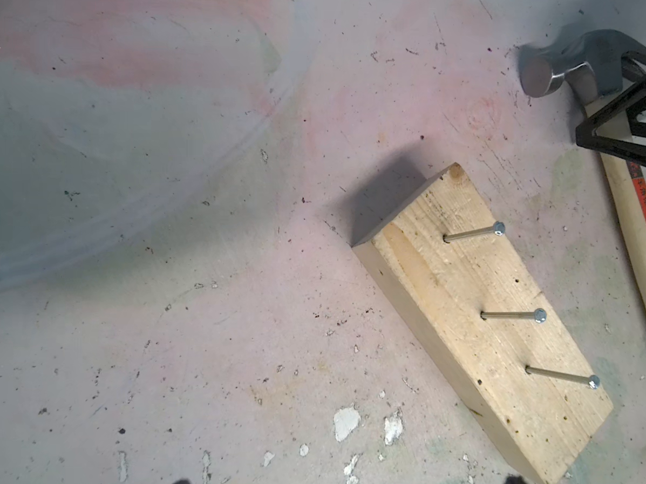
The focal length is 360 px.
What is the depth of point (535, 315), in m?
0.225
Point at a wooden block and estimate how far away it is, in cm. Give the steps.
Pixel: (539, 416)
Edges: (403, 203), (582, 449)
Size in the image = √((582 − 403)² + (449 − 203)²) = 304 px
Real size ≈ 20.1 cm
Depth = focal length × real size ÷ size in the image = 360 × 20.1 ÷ 304 = 23.8 cm
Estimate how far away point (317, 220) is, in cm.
24.4
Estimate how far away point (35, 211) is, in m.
0.200
